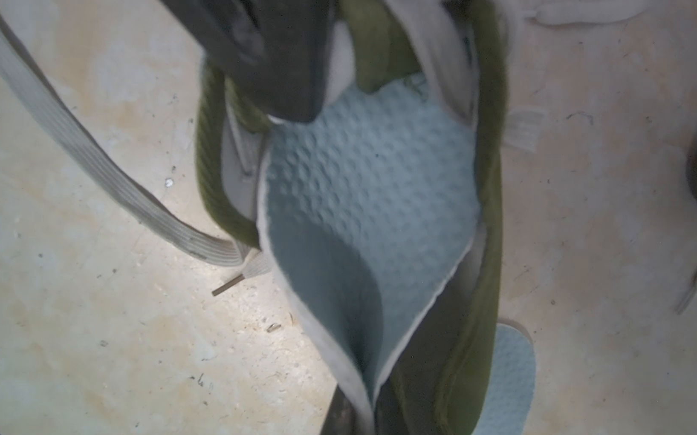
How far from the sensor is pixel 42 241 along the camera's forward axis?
0.153m

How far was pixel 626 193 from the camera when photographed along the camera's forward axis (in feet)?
0.535

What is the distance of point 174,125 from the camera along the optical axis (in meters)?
0.148

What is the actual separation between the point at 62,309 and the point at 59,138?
8.2cm

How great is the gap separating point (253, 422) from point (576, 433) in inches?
8.40

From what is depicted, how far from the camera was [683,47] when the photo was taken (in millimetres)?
152

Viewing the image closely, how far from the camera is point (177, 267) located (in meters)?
0.158

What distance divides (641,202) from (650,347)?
94mm

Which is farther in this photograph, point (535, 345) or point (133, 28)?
point (535, 345)

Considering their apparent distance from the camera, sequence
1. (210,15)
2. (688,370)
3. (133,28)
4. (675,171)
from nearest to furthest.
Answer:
(210,15) < (133,28) < (675,171) < (688,370)

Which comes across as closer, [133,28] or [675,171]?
[133,28]

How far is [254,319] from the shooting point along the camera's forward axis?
0.538ft

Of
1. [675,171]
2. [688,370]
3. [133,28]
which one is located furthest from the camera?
[688,370]

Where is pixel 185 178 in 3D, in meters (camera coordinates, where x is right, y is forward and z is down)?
(-0.082, 0.152, -0.019)

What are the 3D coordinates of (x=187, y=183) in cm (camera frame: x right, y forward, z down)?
(-8.2, 15.2, -1.6)

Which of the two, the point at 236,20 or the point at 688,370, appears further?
the point at 688,370

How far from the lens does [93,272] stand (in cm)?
15.7

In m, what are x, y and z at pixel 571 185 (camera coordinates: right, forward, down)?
(0.132, 0.161, -0.017)

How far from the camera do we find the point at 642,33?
0.150 m

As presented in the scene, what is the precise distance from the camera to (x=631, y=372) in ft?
0.593

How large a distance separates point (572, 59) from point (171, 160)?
219 mm

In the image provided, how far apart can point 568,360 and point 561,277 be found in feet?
0.176

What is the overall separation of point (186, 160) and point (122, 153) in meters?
0.030
